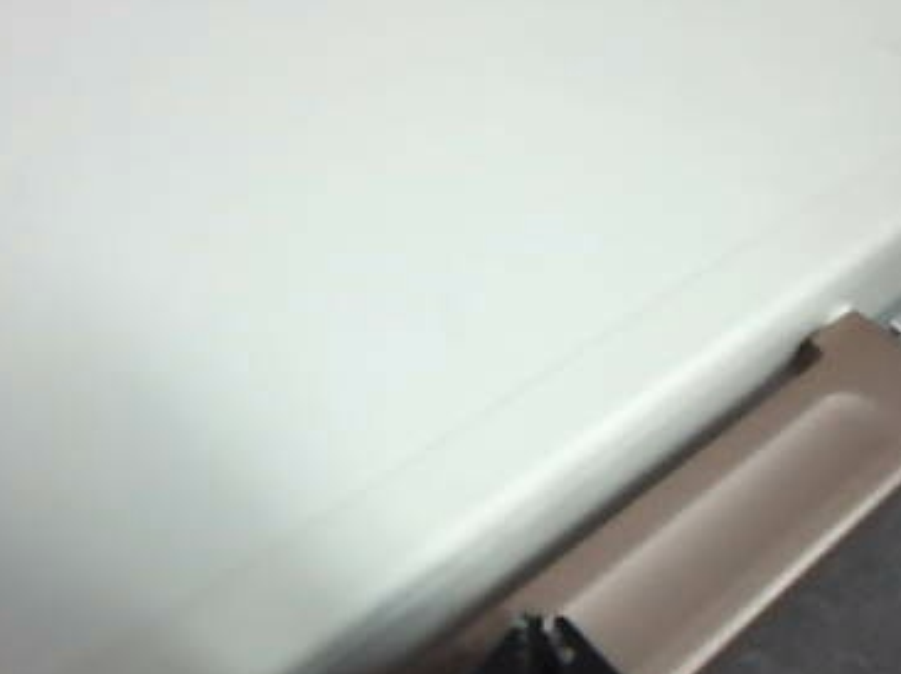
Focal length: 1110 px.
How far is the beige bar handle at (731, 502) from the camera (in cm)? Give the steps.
Physical size ≈ 2.3 cm
Edges: (694, 458), (798, 580)
Size in the image = √((798 − 694)² + (580 − 458)²) = 160 px
Depth = focal length × physical size ÷ size in the image = 1110 × 2.3 ÷ 160 = 16.0 cm
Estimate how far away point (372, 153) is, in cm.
17.3
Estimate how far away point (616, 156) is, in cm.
17.9
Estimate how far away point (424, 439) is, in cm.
14.2
